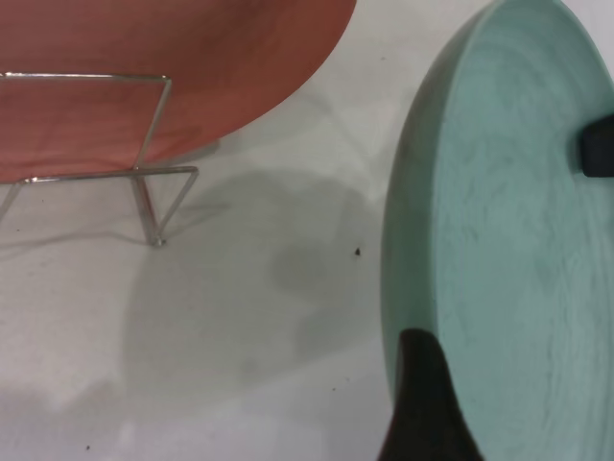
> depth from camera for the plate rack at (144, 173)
Approx. 30.1 centimetres
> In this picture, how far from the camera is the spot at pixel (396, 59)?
Approx. 42.7 centimetres
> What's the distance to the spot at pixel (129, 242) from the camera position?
Approx. 29.5 centimetres
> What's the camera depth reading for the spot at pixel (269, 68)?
Approx. 26.9 centimetres
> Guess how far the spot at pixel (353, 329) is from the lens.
Approx. 34.8 centimetres
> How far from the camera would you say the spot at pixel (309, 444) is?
Approx. 31.5 centimetres
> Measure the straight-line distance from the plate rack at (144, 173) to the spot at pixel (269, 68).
Approx. 8.6 centimetres
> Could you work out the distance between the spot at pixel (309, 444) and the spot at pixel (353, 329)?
Approx. 6.9 centimetres
